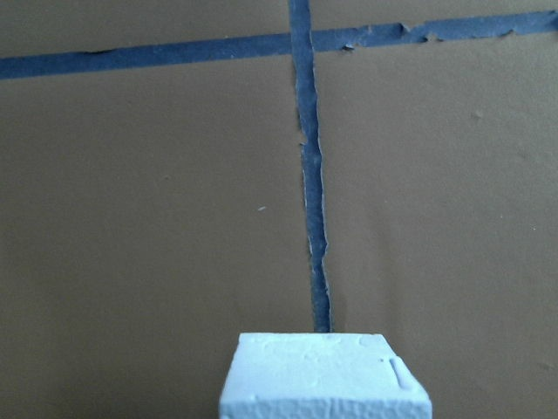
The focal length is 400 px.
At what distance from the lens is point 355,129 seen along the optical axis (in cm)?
19.2

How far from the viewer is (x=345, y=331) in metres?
0.196

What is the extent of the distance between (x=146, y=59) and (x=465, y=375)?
0.216m

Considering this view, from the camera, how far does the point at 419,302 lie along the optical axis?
19.6 cm

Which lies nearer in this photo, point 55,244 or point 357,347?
point 357,347

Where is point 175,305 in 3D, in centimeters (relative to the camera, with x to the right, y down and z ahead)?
(-5.1, 4.7, 19.5)

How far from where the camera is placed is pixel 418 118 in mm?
191

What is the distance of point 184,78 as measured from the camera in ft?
0.624

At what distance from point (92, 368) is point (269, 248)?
0.105 meters

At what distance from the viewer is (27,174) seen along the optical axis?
7.55 inches

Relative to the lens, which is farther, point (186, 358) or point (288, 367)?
point (186, 358)

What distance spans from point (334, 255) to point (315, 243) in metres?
0.011

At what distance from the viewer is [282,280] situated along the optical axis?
0.195 m

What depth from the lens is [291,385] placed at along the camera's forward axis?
0.350ft

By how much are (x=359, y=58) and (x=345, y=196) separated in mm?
66

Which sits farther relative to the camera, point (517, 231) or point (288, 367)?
point (517, 231)

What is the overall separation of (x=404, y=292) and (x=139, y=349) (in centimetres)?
13.2

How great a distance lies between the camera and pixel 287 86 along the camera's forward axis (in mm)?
190

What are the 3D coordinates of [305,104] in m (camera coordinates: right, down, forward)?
(0.012, -0.049, 0.191)

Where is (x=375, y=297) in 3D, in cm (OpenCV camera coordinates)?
(4.6, 4.3, 19.6)

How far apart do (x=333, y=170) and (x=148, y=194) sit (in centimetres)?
8.9
